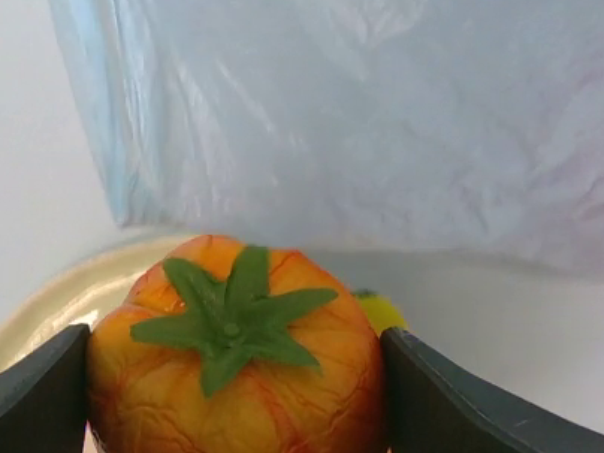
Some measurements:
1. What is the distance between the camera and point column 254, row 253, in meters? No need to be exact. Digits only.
0.13
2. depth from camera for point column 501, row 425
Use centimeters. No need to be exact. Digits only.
9
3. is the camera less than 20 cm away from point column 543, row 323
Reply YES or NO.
NO
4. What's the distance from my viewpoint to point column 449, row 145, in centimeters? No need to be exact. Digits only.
21
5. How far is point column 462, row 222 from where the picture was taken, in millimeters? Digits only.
259
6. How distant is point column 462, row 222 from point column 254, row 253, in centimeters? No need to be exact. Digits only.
15
